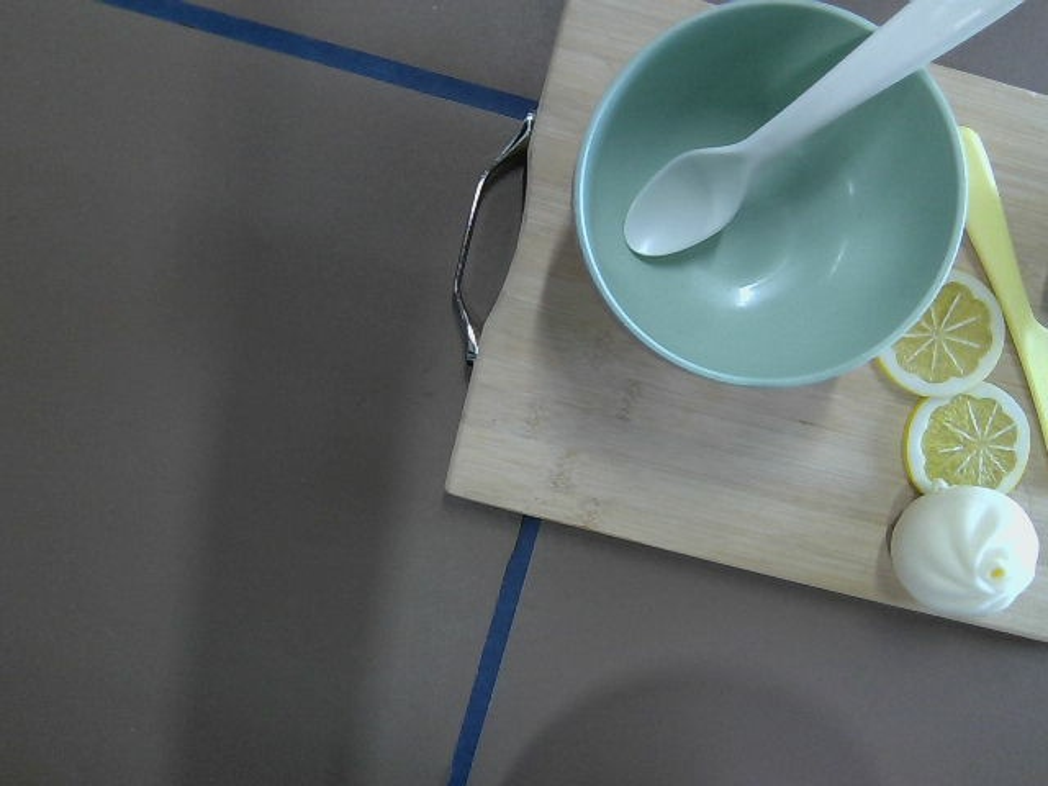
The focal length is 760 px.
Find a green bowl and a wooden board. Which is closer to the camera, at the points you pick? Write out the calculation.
Green bowl: pixel (839, 249), depth ≈ 30.6 cm
Wooden board: pixel (583, 433), depth ≈ 34.3 cm
Depths: 30.6 < 34.3
Closer to the camera: green bowl
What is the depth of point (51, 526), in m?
0.35
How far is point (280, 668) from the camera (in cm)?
35.8
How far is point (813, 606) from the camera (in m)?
0.36
